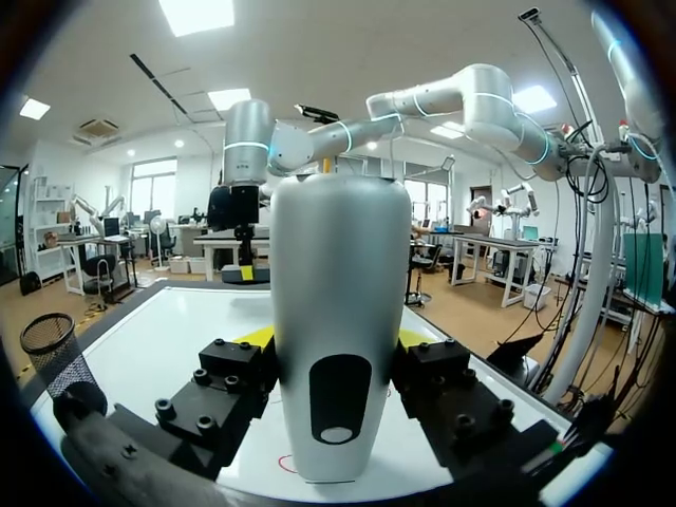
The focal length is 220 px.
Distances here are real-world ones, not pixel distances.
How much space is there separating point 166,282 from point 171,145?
4.85 m

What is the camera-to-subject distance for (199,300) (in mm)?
420

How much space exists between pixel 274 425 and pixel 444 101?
65.9 cm

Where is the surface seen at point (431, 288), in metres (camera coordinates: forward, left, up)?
(2.901, -1.316, -0.595)

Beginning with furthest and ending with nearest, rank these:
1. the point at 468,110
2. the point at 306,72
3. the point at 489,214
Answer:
the point at 489,214 → the point at 306,72 → the point at 468,110

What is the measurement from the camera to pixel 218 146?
4.17m

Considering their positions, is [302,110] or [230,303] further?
[302,110]

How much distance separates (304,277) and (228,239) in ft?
5.38

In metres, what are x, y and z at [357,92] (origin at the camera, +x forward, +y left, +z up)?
(2.489, -0.270, 2.079)

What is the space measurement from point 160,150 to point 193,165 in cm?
103.3

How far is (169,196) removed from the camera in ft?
14.36

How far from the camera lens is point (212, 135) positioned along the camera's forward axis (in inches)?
138.03

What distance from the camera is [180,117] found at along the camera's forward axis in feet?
8.41

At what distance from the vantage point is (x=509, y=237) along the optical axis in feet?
12.69

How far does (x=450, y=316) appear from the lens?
1999 millimetres

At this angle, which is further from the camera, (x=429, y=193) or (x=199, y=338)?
(x=429, y=193)

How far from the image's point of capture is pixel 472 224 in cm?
563.7
